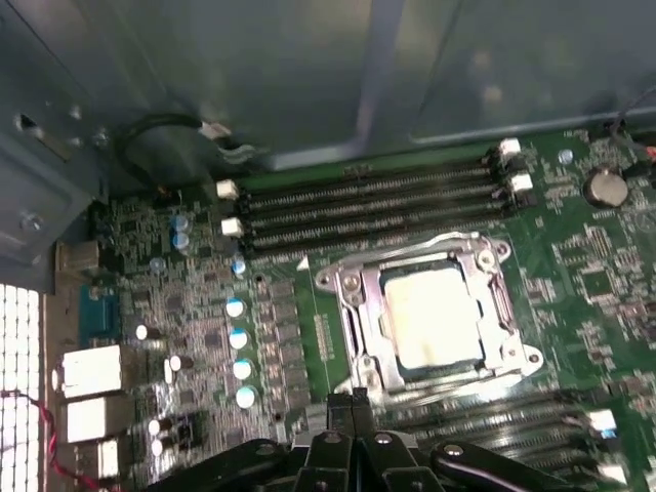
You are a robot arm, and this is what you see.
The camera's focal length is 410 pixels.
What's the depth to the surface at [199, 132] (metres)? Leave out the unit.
0.178

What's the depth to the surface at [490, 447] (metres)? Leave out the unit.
0.183

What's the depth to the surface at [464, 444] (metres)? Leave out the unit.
0.108

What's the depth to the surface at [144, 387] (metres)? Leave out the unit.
0.189

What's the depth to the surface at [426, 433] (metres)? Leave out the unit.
0.185

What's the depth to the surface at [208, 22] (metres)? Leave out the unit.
0.126

